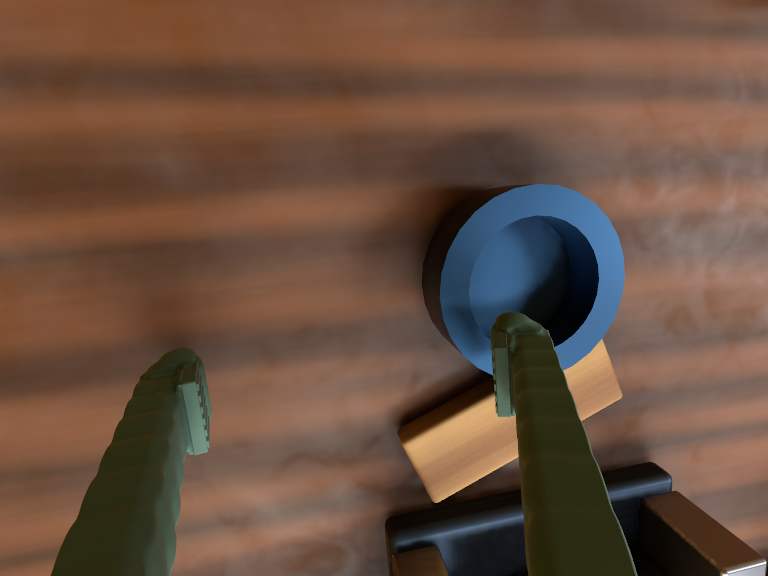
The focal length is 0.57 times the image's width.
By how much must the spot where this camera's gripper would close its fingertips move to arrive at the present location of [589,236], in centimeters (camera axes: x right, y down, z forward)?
(12.7, -6.8, 1.3)

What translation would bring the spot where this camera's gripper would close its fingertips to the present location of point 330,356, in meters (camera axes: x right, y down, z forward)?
(-0.015, 0.000, 0.035)

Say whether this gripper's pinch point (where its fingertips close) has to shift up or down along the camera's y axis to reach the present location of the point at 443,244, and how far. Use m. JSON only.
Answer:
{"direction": "up", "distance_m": 0.064}

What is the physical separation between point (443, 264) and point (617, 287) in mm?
103

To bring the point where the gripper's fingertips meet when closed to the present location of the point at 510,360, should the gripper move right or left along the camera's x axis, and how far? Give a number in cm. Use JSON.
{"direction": "right", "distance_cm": 7.0}

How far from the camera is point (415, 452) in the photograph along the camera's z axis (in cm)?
26.8

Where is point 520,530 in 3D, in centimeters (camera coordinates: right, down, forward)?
(8.8, 15.6, 28.8)

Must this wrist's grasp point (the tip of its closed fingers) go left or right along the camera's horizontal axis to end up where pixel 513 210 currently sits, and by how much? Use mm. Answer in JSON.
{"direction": "right", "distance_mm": 83}

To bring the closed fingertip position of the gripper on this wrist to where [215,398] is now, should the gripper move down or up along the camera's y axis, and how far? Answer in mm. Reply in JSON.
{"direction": "down", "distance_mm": 23}

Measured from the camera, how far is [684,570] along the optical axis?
0.880 feet

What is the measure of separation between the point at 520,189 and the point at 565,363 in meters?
0.102

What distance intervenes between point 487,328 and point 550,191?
87 mm

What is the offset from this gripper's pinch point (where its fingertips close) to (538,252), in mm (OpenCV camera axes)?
(109, -62, 39)

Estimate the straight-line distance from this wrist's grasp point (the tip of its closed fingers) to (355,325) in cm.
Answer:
3.9

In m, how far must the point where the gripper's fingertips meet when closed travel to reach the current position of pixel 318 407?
0.056

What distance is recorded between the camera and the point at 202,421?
188mm

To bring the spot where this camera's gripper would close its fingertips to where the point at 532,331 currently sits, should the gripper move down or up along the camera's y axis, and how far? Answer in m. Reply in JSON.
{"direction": "up", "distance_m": 0.021}

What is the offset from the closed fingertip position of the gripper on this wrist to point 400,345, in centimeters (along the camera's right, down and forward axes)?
(2.6, -0.6, 4.2)

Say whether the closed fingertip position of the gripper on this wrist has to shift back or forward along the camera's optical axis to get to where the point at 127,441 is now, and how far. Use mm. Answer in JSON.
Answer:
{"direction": "back", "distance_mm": 88}

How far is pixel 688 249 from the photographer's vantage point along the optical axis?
297mm
